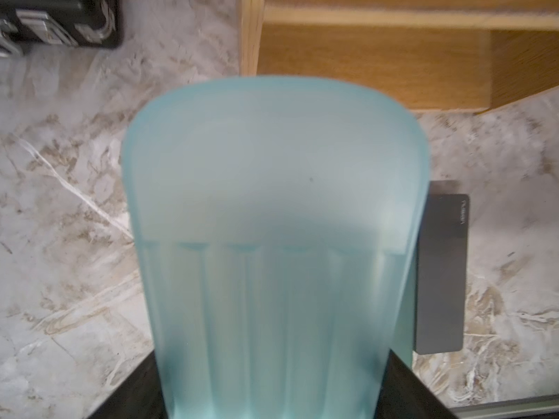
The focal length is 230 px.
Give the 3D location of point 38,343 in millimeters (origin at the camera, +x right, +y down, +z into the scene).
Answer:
(-287, 149, 260)

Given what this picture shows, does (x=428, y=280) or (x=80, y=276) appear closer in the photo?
(x=80, y=276)

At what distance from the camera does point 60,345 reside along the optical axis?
0.866 feet

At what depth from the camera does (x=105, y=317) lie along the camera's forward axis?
27.1 centimetres

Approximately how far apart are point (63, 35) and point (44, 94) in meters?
0.07

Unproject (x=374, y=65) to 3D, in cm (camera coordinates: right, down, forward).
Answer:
(11.1, -15.9, 28.9)

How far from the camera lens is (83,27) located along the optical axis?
0.22m

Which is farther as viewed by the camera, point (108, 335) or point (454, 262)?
point (454, 262)

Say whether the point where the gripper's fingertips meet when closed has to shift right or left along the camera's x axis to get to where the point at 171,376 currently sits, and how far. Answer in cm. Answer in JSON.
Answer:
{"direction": "left", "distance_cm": 3.3}

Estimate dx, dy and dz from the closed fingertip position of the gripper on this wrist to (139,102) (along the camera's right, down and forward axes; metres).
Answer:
(-0.157, -0.169, 0.174)

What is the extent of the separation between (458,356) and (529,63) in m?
0.35

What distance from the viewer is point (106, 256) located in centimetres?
26.8

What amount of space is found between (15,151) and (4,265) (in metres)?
0.12

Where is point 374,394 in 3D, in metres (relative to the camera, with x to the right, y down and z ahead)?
(0.029, 0.053, 0.072)

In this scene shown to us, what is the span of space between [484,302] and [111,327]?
50.6cm

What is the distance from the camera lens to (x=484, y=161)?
339 millimetres

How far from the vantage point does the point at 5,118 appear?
0.808 feet

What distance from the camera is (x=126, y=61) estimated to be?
263 millimetres

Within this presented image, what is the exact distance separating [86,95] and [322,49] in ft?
0.89

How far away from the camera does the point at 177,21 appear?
0.884ft

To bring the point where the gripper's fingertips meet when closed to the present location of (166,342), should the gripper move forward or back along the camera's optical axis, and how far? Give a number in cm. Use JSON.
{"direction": "back", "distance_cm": 1.8}

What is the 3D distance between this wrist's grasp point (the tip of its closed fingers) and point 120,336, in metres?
0.28

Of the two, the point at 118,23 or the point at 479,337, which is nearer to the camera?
the point at 118,23

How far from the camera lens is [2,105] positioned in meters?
0.24

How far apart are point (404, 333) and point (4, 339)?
484 mm
